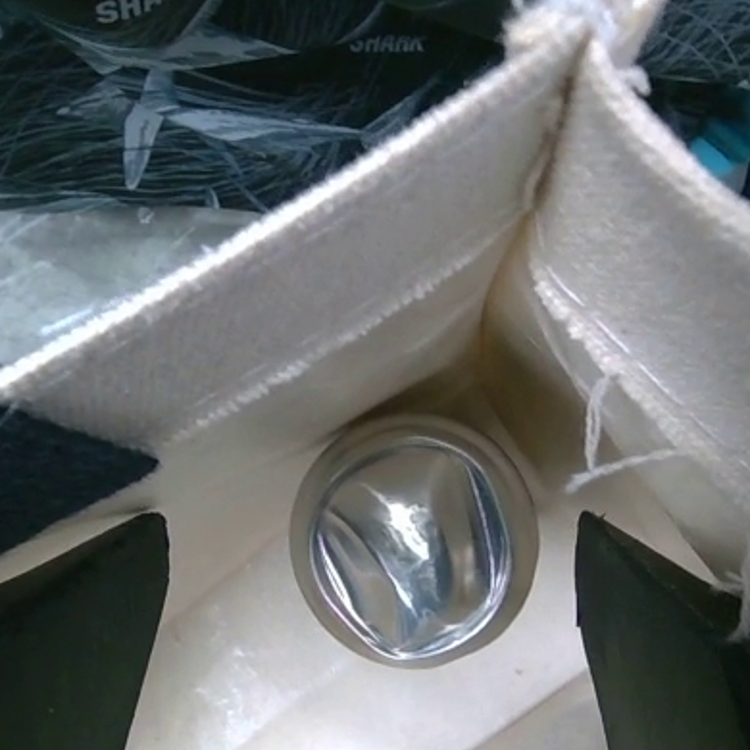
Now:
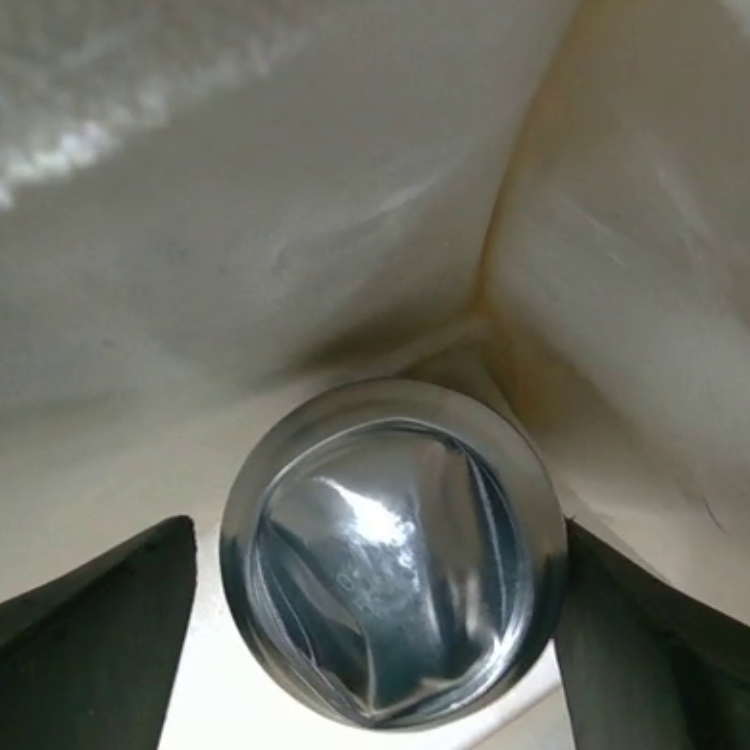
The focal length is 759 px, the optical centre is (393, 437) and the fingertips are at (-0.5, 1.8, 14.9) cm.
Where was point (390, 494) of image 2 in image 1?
[412, 489]
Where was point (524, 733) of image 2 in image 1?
[528, 730]
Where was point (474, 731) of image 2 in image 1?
[486, 731]
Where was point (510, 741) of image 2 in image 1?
[516, 737]
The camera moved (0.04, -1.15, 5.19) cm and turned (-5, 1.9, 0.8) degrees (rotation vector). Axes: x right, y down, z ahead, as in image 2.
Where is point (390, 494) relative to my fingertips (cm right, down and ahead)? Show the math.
Same point in image 1: (412, 489)
Lens distortion: small
Without the rotation = (412, 489) rotated by (5, -1.9, -0.8) degrees = (387, 423)
Disparity in y = 423 - 494 = -71 px
Pixels from centre = 423 - 437 = -14 px
Depth = (focal length * move down - pixels from centre * move ahead) / disparity = (759 * (-1.15) - (-14) * 5.19) / (-71) = (-872.85 - (-72.66)) / (-71) = -800.19 / (-71) = 11.3 cm
Right of the camera = (x - centre x) * depth / focal length = (390 - 393) * 11.3 / 759 = 0.0 cm
Down from the camera = (y - centre y) * depth / focal length = (494 - 437) * 11.3 / 759 = 0.8 cm
Offset = (right, down, depth) - fingertips = (0.0, 0.8, 11.3) - (-0.5, 1.8, 14.9) = (0.5, -1.0, -3.6) cm
If I closed now, would that point be between the fingertips? no
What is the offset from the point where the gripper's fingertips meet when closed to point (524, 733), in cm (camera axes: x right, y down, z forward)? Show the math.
Same point in image 1: (528, 730)
Lens distortion: small
Without the rotation = (528, 730) rotated by (5, -1.9, -0.8) degrees = (502, 653)
Disparity in y = 653 - 733 = -80 px
Pixels from centre = 653 - 437 = 216 px
Depth = (focal length * move down - pixels from centre * move ahead) / disparity = (759 * (-1.15) - 216 * 5.19) / (-80) = (-872.85 - 1121.04) / (-80) = -1993.89 / (-80) = 24.9 cm
Right of the camera = (x - centre x) * depth / focal length = (524 - 393) * 24.9 / 759 = 4.3 cm
Down from the camera = (y - centre y) * depth / focal length = (733 - 437) * 24.9 / 759 = 9.7 cm
Offset = (right, down, depth) - fingertips = (4.3, 9.7, 24.9) - (-0.5, 1.8, 14.9) = (4.8, 7.9, 10.0) cm
If I closed now, would that point be between the fingertips? no
